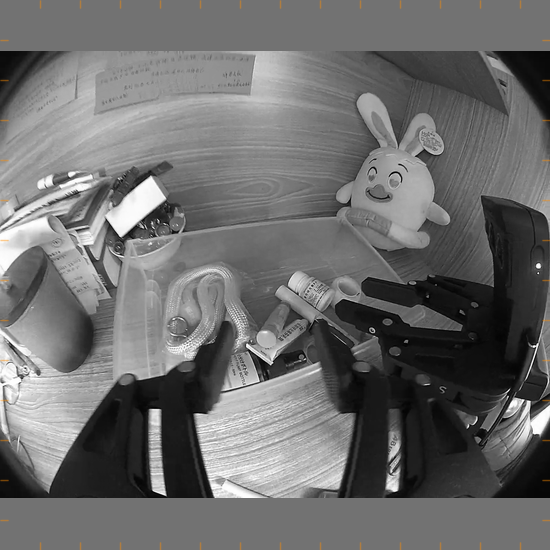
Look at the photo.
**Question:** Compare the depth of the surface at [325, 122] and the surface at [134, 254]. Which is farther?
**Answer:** surface at [325, 122]

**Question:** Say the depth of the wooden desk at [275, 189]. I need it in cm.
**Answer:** 33.4

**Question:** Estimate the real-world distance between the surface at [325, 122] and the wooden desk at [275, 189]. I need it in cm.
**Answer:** 14.5

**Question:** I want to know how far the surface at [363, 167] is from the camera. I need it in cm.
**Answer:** 31.8

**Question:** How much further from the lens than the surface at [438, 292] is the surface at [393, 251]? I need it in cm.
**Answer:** 21.9

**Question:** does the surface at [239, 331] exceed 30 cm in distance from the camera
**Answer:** No.

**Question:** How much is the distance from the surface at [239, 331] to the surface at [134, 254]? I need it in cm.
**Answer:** 13.3

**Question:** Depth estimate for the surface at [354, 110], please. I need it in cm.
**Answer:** 26.2

